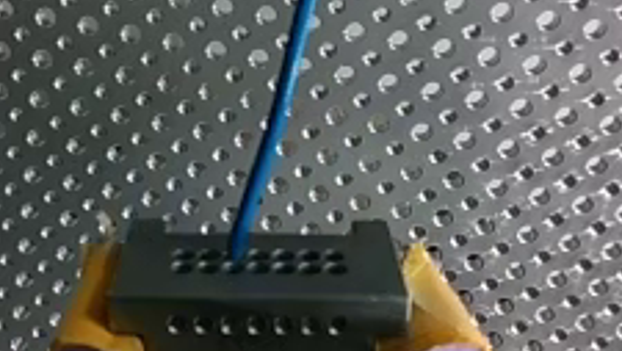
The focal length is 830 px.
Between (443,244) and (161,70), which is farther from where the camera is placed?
(443,244)

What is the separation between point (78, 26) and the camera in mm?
374

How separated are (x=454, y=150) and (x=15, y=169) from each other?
0.213 metres

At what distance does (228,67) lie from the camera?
0.379 m

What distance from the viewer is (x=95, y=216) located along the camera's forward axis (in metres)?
0.410

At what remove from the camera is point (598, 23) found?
37.1 cm

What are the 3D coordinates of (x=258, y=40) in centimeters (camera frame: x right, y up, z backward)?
(-2.4, 6.1, -37.4)

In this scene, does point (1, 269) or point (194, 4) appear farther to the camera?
point (1, 269)

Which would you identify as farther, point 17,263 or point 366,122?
point 17,263

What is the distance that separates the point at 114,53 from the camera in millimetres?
378

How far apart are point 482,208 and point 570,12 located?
0.098 metres

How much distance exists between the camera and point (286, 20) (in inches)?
14.57

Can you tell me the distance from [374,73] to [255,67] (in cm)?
5.4

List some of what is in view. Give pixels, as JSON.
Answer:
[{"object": "cable", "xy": [294, 64]}, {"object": "dark grey rectangular connector", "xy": [258, 280]}]

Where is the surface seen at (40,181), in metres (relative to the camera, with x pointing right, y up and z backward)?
(-0.134, -0.003, -0.404)

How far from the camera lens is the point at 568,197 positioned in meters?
0.399

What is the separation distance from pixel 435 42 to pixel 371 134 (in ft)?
0.166

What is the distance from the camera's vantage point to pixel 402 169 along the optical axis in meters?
0.397
